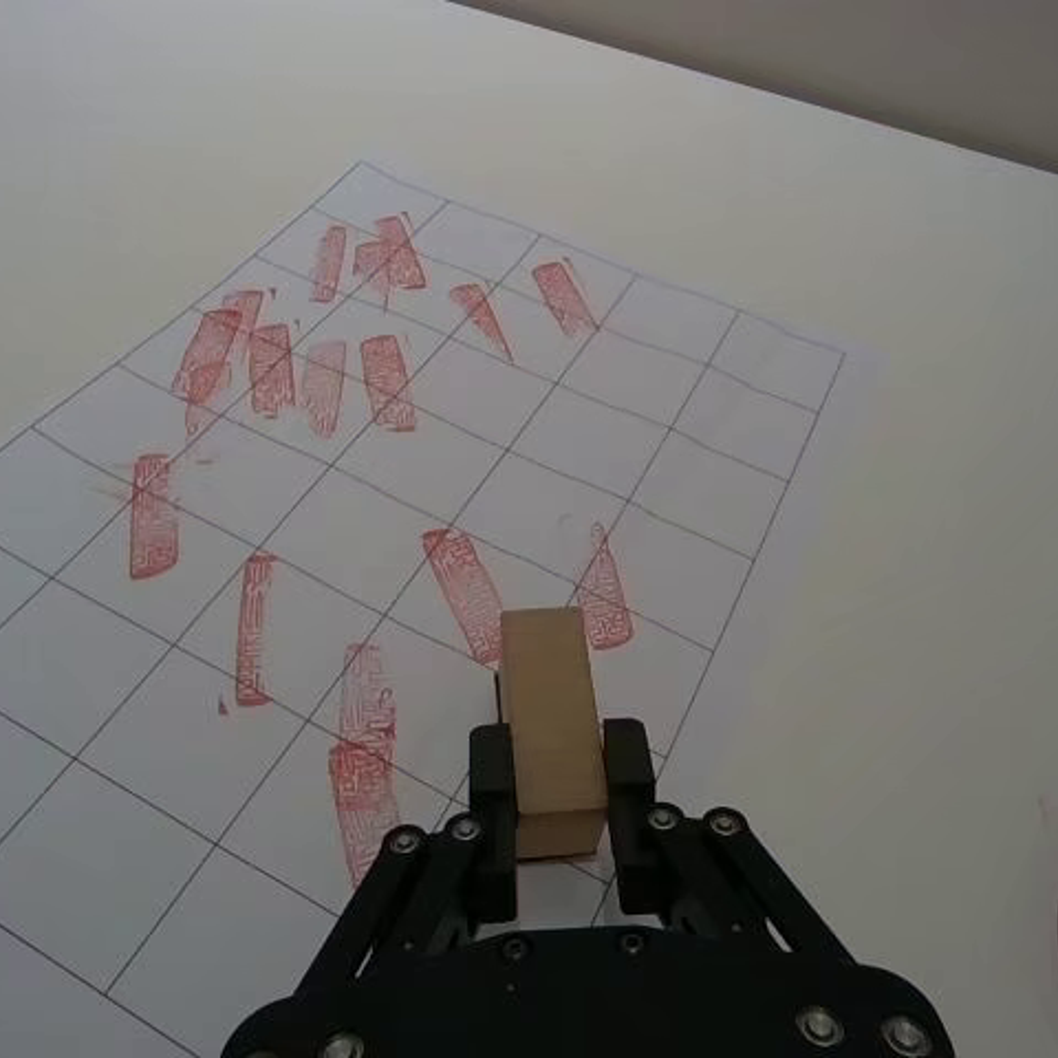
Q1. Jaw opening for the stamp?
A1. about 1.7 cm

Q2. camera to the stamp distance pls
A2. about 16.7 cm

